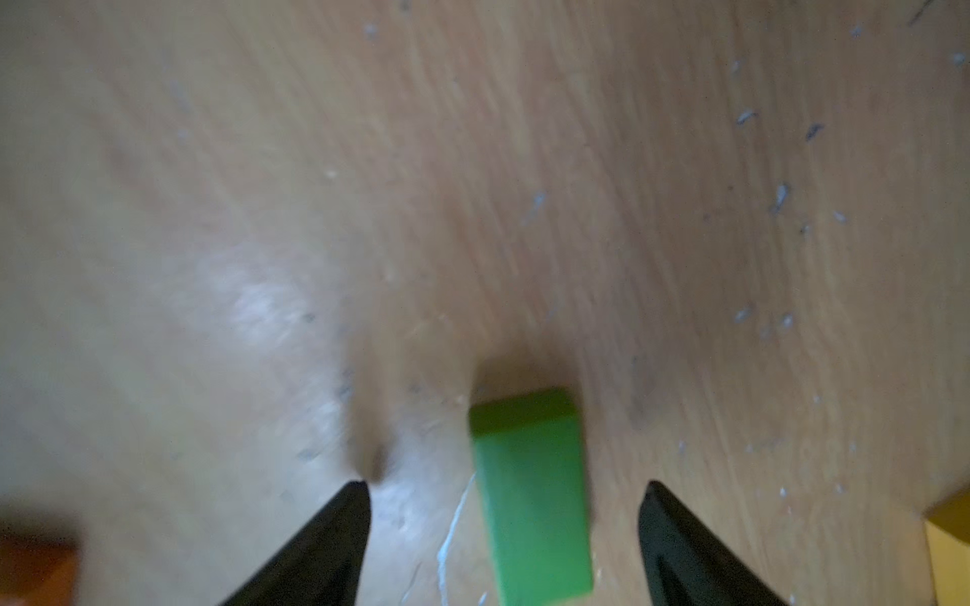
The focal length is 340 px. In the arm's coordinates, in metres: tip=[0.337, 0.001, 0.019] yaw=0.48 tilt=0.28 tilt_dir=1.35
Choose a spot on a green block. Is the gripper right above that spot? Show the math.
Green block: at (527, 436)
Where the gripper would land: (496, 499)
Offset right in the picture ≈ 0.007 m
Offset up in the picture ≈ 0.019 m
Picture right, in the arm's axes = (cos(yaw), sin(yaw)) = (cos(0.48), sin(0.48)) = (0.887, 0.462)
Picture up, in the arm's axes = (-sin(yaw), cos(yaw)) = (-0.462, 0.887)
Move = offset right × picture right + offset up × picture up = 0.007 × (0.887, 0.462) + 0.019 × (-0.462, 0.887) = (-0.003, 0.020) m
Goal = tip + move = (0.337, 0.001) + (-0.003, 0.020) = (0.334, 0.021) m
Distance to move = √((-0.003)² + 0.020²) = 0.02022 m
Lined up (within 0.02 m)? 0.02022 ≥ 0.02, so no
